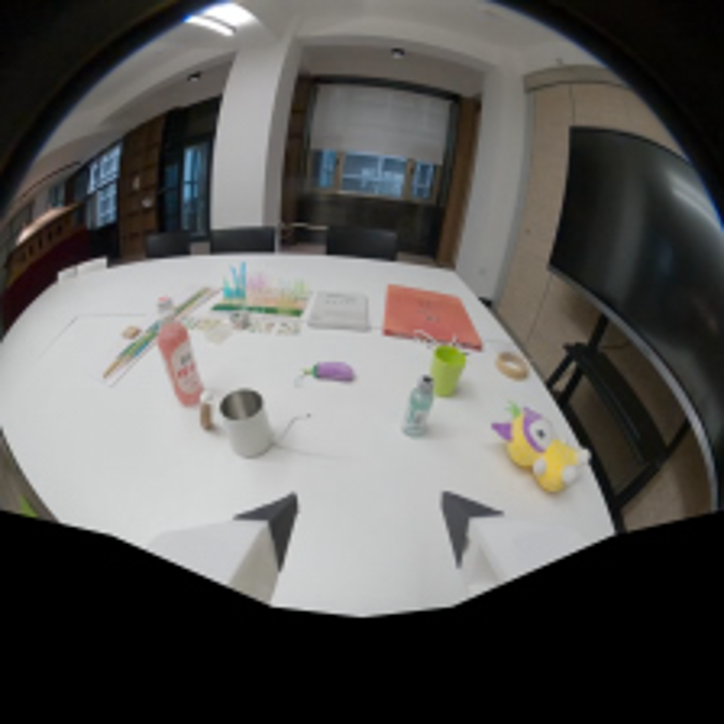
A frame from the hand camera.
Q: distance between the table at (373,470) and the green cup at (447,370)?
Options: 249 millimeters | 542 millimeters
249 millimeters
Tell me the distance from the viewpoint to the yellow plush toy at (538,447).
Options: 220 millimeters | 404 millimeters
404 millimeters
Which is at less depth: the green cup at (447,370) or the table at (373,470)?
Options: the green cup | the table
the table
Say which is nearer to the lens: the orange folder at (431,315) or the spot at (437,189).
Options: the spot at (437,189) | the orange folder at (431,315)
the orange folder at (431,315)
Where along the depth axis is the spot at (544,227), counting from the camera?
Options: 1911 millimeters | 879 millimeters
1911 millimeters
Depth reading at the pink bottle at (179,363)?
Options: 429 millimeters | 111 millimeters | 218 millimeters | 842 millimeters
429 millimeters
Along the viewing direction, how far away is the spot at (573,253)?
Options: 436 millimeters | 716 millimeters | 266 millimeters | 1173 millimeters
1173 millimeters
